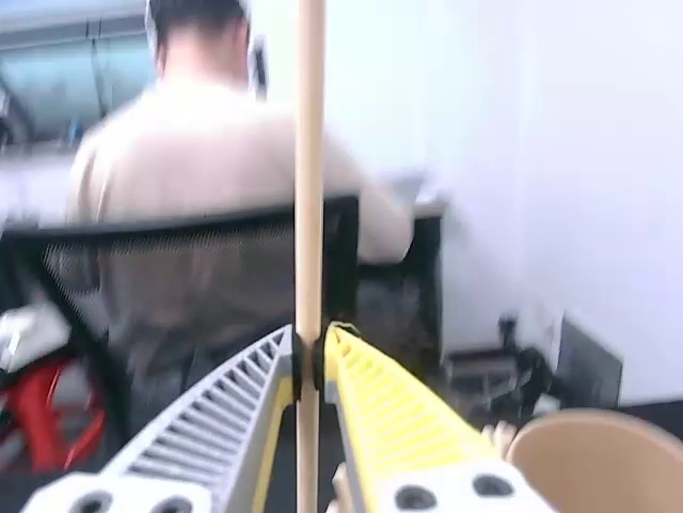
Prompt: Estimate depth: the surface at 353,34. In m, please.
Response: approx. 1.46 m

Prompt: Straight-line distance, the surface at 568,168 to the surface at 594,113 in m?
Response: approx. 0.14 m

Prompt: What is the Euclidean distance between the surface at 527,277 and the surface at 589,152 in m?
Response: approx. 0.39 m

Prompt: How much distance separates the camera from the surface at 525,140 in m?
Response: approx. 1.27 m

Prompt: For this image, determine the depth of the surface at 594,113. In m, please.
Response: approx. 1.05 m

